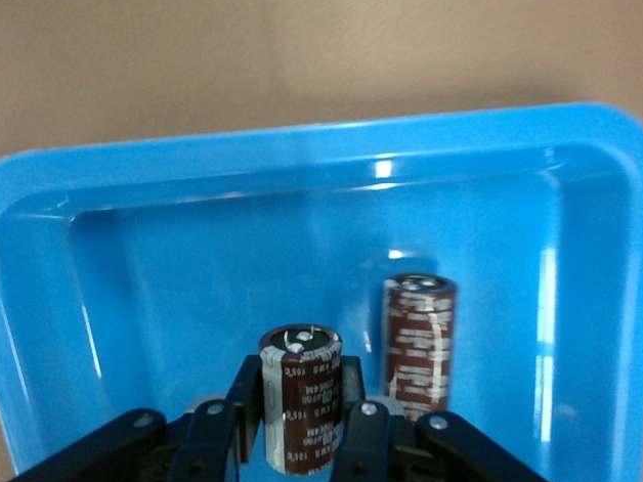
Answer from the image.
(1) which of the point at [2, 145] and the point at [246, 136] does the camera see from farther away
Solution: The point at [2, 145]
(2) Please compare the point at [339, 74] and the point at [452, 142] and say which is nearer to the camera.
Solution: The point at [452, 142]
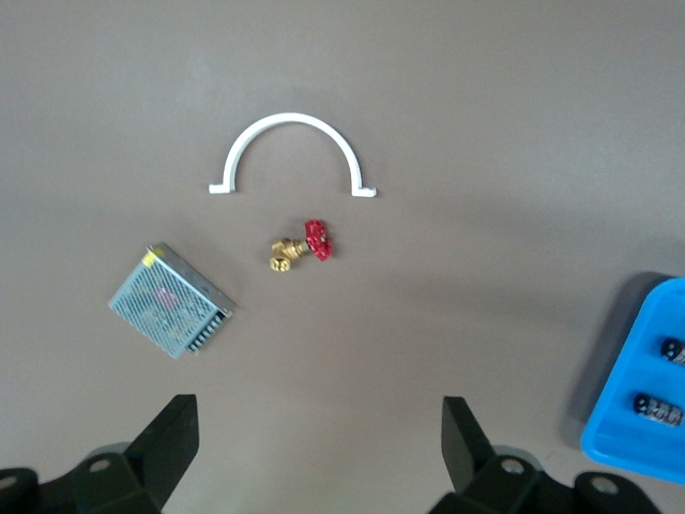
(3) which of the point at [325, 486] and the point at [624, 140] does the camera see from farther away
Solution: The point at [325, 486]
(4) Please compare the point at [193, 335] and the point at [472, 45] and say which is nearer to the camera.
Solution: The point at [472, 45]
